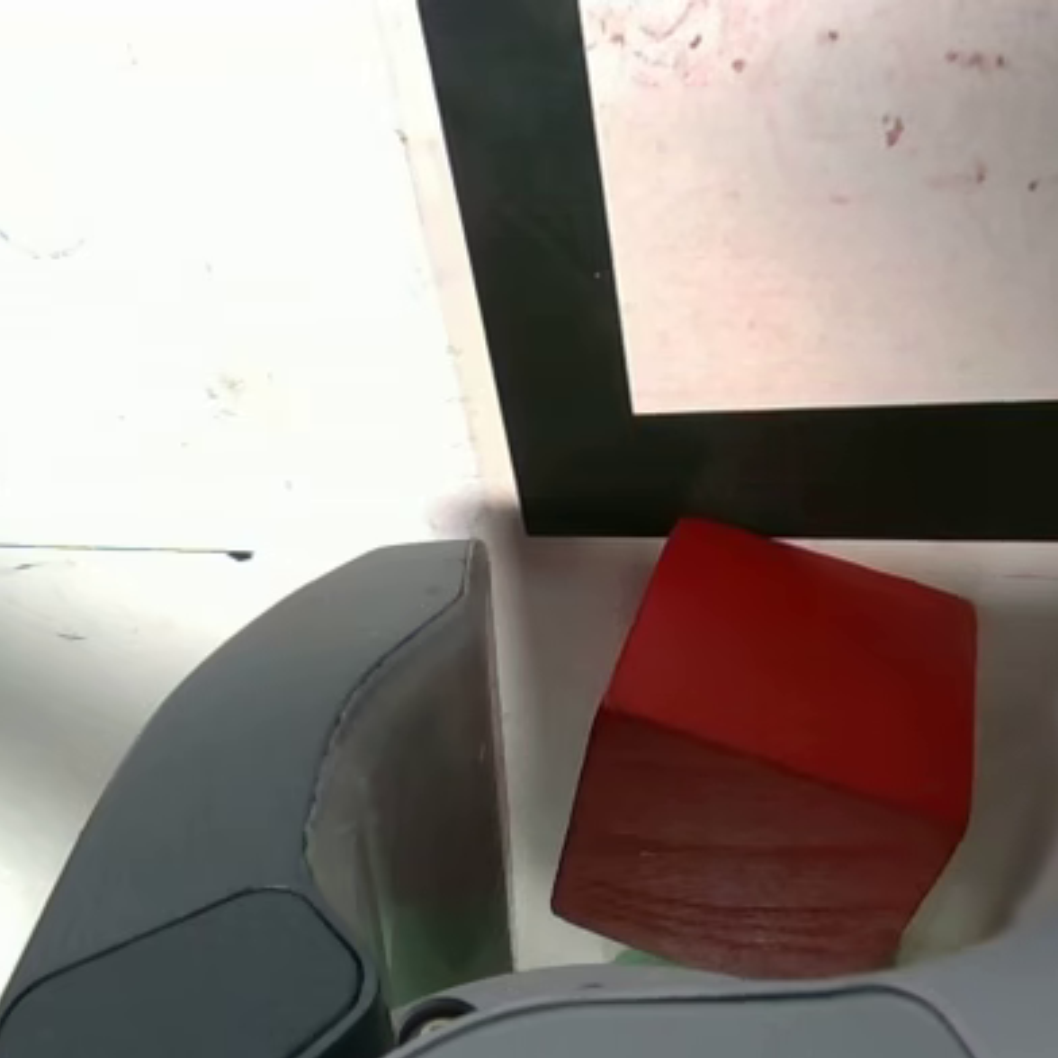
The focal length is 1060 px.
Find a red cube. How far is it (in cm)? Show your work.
Pixel: (770, 811)
Opposite edges: (597, 713), (967, 822)
Size in pixels = √((967 − 597)² + (822 − 713)²) = 386 px
Physical size ≈ 3.9 cm
Distance from the camera = focal length × physical size / size in pixels = 1060 × 3.9 / 386 = 10.7 cm
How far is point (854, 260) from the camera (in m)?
0.115
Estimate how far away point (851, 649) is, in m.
0.122
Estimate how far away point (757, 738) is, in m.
0.111
